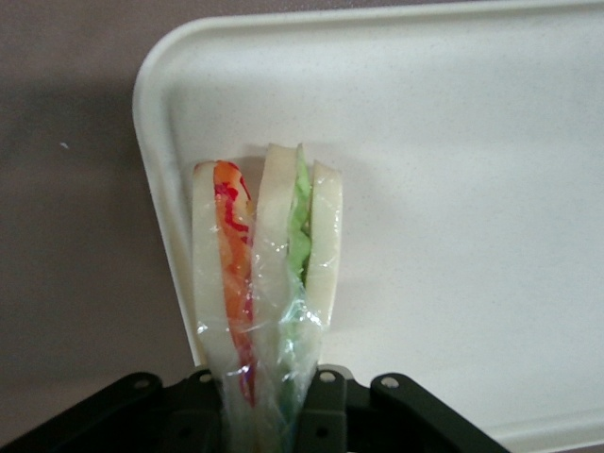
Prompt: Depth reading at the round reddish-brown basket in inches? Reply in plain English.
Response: No round reddish-brown basket in view, so I can't say.

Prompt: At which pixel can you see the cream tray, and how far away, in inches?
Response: 452,188, 6.8in

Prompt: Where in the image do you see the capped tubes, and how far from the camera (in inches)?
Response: I don't see the capped tubes anywhere in the frame.

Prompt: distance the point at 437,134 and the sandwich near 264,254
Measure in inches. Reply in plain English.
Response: Somewhere around 3.9in.

